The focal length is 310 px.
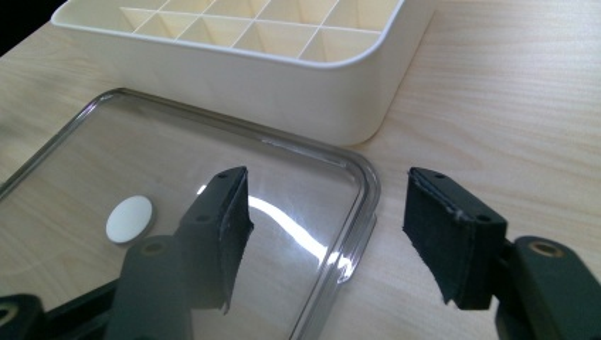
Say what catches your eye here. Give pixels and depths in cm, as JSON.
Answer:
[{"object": "white disc", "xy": [129, 218], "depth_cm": 21.1}, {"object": "divided box", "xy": [234, 64], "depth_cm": 17.8}]

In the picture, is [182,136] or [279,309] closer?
[279,309]

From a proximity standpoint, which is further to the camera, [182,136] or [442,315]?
[182,136]

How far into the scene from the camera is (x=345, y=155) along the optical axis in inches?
8.14

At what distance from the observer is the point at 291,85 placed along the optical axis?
0.171 metres

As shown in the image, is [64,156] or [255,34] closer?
[255,34]

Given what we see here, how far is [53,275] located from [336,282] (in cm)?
19.3

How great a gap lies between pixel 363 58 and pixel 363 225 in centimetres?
9.2

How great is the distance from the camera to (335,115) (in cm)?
18.0

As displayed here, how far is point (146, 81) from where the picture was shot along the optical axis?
0.864 ft

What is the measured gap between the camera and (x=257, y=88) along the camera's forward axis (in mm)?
189

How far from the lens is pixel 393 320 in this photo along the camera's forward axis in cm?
15.0

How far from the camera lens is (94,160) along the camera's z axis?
264 millimetres

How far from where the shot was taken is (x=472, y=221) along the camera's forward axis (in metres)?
0.071

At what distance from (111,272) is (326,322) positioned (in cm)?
14.3

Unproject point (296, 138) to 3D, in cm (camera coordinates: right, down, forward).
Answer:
(-0.2, -2.3, 22.1)

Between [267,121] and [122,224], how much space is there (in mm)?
123

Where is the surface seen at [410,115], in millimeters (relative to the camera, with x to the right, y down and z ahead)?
(77, -38, 215)
